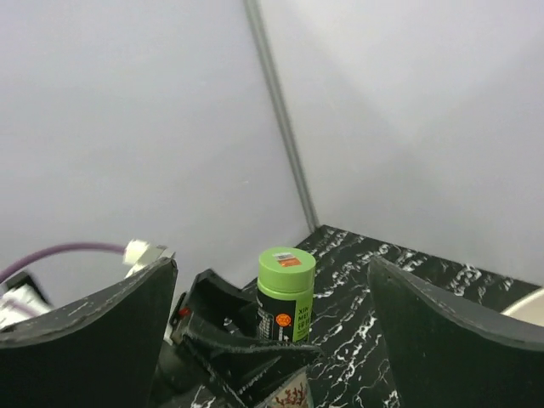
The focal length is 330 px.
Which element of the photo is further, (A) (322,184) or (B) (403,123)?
(A) (322,184)

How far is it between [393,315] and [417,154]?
76.4 centimetres

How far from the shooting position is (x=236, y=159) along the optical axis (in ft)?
3.193

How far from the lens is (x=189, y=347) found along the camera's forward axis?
0.856ft

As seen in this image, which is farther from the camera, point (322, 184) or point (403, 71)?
point (322, 184)

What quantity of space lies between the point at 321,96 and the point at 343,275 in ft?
1.600

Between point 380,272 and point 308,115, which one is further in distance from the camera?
point 308,115

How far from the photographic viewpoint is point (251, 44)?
0.932m

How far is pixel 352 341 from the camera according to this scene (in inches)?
28.03

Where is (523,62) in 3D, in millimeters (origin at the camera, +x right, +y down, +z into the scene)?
(412, -242, 548)

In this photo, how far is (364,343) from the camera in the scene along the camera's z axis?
0.698 meters

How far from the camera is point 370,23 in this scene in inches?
27.44

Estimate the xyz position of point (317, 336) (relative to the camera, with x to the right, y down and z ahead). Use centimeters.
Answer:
(9.5, 29.1, 75.2)

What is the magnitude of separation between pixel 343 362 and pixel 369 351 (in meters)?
0.057

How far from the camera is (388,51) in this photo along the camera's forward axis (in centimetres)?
70.0

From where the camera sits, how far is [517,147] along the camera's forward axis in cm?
61.9

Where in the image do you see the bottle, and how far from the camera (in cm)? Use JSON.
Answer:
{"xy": [286, 293], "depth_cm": 26.7}

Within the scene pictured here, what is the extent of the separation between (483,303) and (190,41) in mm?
908
